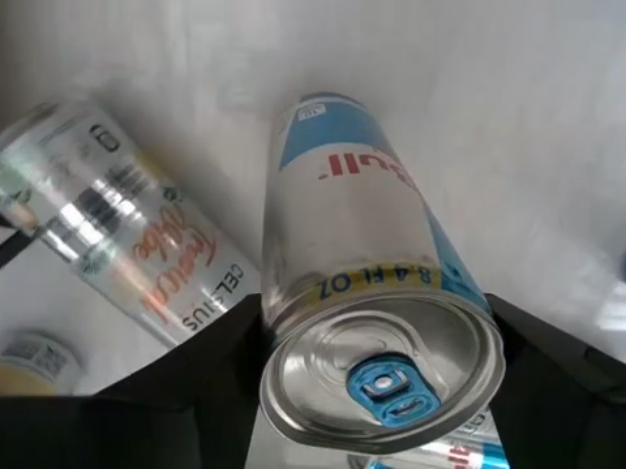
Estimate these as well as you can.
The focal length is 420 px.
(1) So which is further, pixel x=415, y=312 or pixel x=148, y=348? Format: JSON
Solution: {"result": "pixel x=148, y=348"}
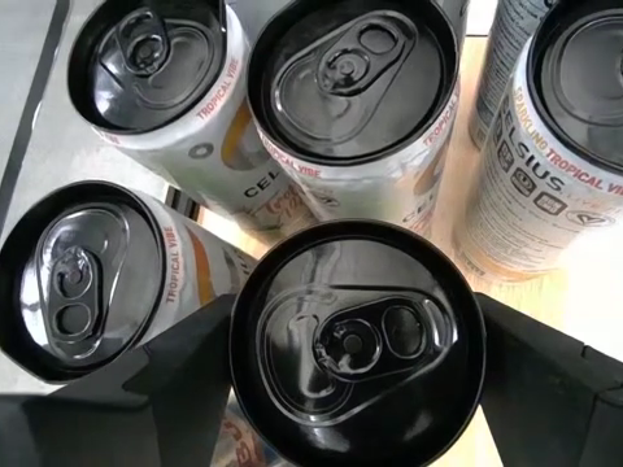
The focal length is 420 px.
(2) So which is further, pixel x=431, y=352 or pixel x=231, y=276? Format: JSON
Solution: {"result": "pixel x=231, y=276"}
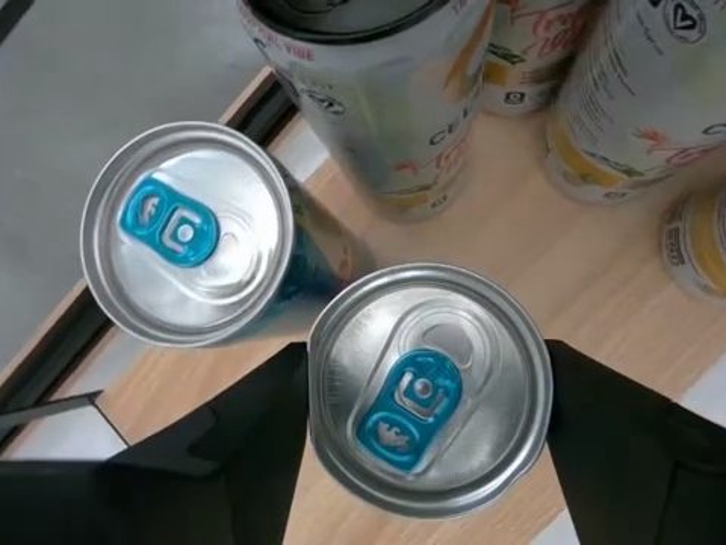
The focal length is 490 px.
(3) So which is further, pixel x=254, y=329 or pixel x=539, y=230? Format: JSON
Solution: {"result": "pixel x=539, y=230"}
